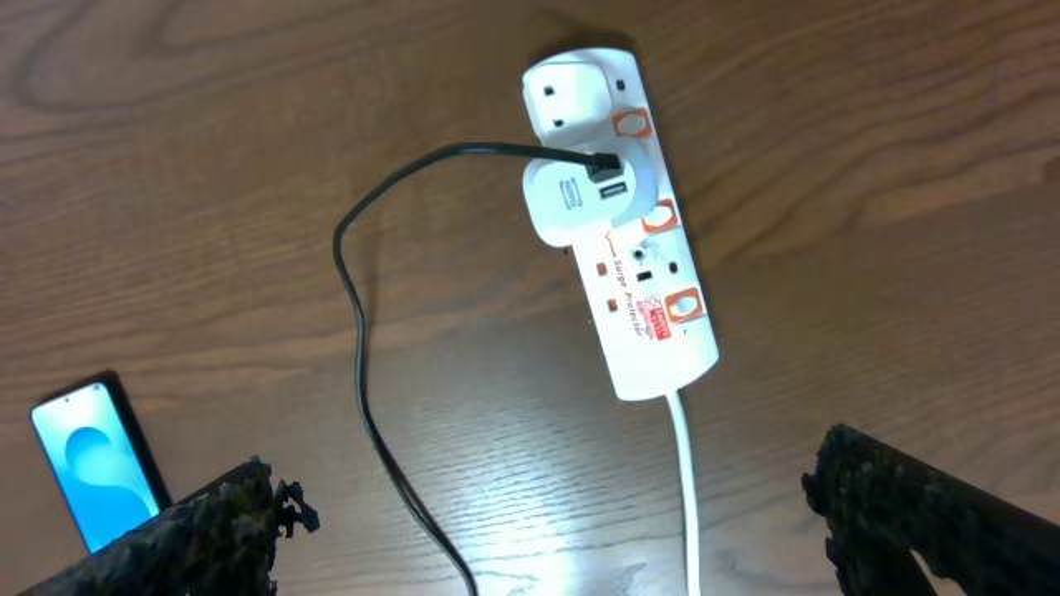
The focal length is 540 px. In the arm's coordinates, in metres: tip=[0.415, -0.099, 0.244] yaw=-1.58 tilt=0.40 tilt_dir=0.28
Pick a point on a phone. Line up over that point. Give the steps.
Phone: at (90, 436)
Where the gripper would land: (572, 331)
Gap right in the picture ≈ -0.349 m
Gap up in the picture ≈ -0.083 m
Picture right, in the arm's axes = (cos(yaw), sin(yaw)) = (cos(-1.58), sin(-1.58)) = (-0.009, -1.000)
Picture up, in the arm's axes = (-sin(yaw), cos(yaw)) = (1.000, -0.009)
Move = gap right × picture right + gap up × picture up = -0.349 × (-0.009, -1.000) + (-0.083) × (1.000, -0.009) = (-0.080, 0.350) m
Target = tip + move = (0.415, -0.099) + (-0.080, 0.350) = (0.335, 0.251) m
Distance to move = √((-0.080)² + 0.350²) = 0.359 m
Lined up before the move (within 0.02 m)? 0.359 ≥ 0.02, so no
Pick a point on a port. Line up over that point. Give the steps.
Port: at (613, 189)
Where the gripper would land: (572, 331)
Gap right in the picture ≈ 0.022 m
Gap up in the picture ≈ 0.081 m
Picture right, in the arm's axes = (cos(yaw), sin(yaw)) = (cos(-1.58), sin(-1.58)) = (-0.009, -1.000)
Picture up, in the arm's axes = (-sin(yaw), cos(yaw)) = (1.000, -0.009)
Move = gap right × picture right + gap up × picture up = 0.022 × (-0.009, -1.000) + 0.081 × (1.000, -0.009) = (0.081, -0.023) m
Target = tip + move = (0.415, -0.099) + (0.081, -0.023) = (0.496, -0.122) m
Distance to move = √(0.081² + (-0.023)²) = 0.084 m
Lined up before the move (within 0.02 m)? 0.084 ≥ 0.02, so no
